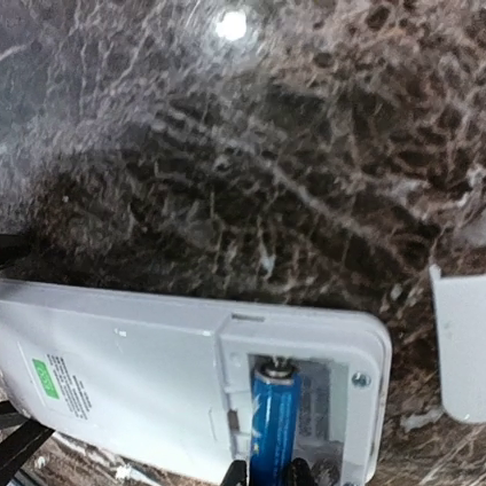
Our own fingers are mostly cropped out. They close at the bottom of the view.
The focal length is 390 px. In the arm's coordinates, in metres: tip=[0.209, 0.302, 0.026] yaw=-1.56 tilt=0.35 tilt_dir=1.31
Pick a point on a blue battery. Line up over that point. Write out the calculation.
Blue battery: at (275, 389)
Spot straight below the gripper: (267, 475)
Offset right in the picture ≈ 0.002 m
Offset up in the picture ≈ 0.030 m
Picture right, in the arm's axes = (cos(yaw), sin(yaw)) = (cos(-1.56), sin(-1.56)) = (0.011, -1.000)
Picture up, in the arm's axes = (-sin(yaw), cos(yaw)) = (1.000, 0.011)
Move = offset right × picture right + offset up × picture up = 0.002 × (0.011, -1.000) + 0.030 × (1.000, 0.011) = (0.030, -0.002) m
New position = tip + move = (0.209, 0.302) + (0.030, -0.002) = (0.239, 0.300) m
Length of the move = √(0.030² + (-0.002)²) = 0.030 m
Lined up before the move (within 0.02 m)? 0.030 ≥ 0.02, so no
